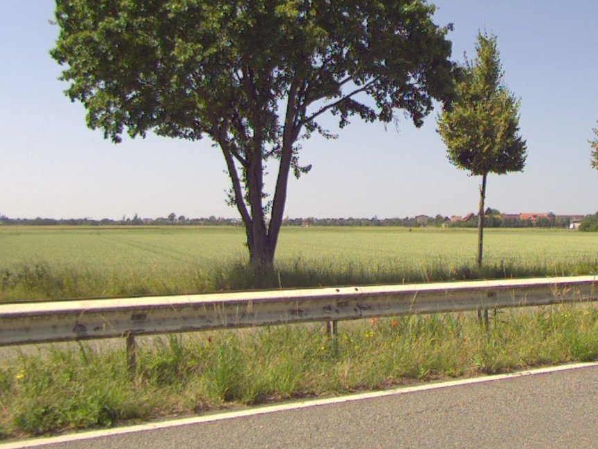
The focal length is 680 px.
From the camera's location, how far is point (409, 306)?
7074 mm

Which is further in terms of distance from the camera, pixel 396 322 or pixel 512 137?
pixel 512 137

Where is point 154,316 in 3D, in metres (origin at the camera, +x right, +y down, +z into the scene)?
(-1.22, 0.75, 5.94)

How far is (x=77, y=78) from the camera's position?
18160mm

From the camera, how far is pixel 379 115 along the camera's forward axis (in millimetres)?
22722

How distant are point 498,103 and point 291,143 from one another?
9.92 m

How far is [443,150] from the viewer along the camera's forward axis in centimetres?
2765

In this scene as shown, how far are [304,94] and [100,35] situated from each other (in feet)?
19.5

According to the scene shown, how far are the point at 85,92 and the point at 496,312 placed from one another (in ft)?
45.8

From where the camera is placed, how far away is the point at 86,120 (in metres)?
20.6

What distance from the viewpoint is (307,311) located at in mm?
6539

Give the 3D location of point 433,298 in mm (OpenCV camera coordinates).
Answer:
(1445, 763, 7248)

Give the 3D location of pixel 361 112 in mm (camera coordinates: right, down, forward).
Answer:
(2069, -3518, 22231)

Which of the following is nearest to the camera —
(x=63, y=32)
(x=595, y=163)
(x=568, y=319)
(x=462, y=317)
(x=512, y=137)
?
(x=568, y=319)

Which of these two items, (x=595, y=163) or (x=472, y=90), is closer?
(x=472, y=90)

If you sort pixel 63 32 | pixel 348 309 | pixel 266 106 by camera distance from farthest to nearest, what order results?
1. pixel 266 106
2. pixel 63 32
3. pixel 348 309

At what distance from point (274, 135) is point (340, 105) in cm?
231

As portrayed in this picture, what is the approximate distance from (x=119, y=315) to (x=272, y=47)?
1154cm

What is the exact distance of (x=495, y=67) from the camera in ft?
88.3

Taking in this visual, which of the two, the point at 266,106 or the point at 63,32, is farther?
the point at 266,106

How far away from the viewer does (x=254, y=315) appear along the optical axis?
20.6 feet

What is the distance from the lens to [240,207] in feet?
69.0

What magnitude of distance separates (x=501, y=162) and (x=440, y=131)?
2.82m
